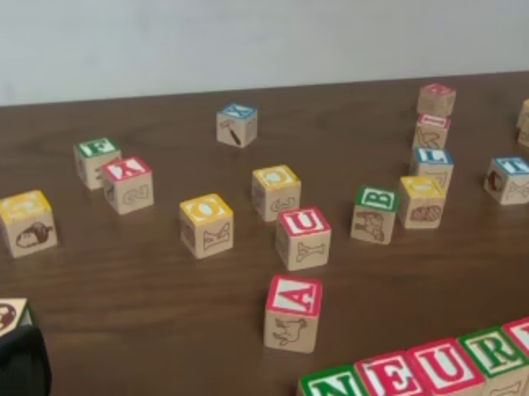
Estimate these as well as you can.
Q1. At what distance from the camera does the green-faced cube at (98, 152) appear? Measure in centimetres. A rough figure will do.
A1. Close to 43 cm.

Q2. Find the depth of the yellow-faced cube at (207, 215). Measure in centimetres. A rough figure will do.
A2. I'd estimate 37 cm.

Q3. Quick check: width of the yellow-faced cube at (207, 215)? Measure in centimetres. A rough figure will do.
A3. Somewhere near 4 cm.

